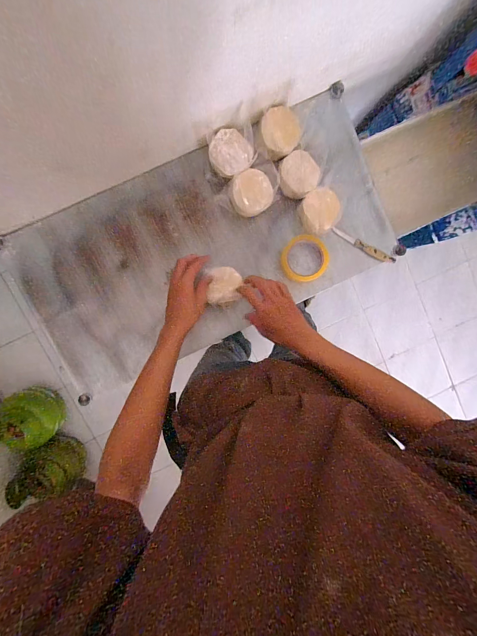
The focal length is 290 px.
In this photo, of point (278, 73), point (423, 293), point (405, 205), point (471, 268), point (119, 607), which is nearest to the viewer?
point (119, 607)

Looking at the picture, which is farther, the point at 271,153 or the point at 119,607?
the point at 271,153

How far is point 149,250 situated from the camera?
0.617 metres

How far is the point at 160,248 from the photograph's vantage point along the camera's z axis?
0.617 m

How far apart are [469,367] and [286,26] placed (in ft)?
5.928

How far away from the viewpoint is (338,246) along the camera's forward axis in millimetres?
632

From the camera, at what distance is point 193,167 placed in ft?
1.945

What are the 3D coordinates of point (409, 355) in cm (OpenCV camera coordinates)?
(88.3, 19.3, 147.4)

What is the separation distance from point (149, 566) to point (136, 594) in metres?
0.023

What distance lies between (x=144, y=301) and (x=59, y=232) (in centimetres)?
21.7

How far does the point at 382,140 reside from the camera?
2.341ft

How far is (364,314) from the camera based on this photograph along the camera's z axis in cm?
147.2

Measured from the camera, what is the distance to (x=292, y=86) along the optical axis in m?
0.527

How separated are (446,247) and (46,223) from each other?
1682 millimetres

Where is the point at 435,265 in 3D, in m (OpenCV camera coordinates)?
(1.054, -0.279, 1.526)

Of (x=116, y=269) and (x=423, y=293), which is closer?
(x=116, y=269)

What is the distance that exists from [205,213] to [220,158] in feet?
0.360

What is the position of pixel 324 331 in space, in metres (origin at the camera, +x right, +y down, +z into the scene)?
(0.475, 0.075, 1.573)

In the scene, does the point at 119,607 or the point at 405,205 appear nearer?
the point at 119,607

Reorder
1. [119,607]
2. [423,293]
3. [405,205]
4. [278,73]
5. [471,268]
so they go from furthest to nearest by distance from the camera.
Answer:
[423,293], [471,268], [405,205], [278,73], [119,607]

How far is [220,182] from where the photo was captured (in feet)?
1.974

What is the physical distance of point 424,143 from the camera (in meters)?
0.695

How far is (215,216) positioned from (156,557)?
1.860 ft
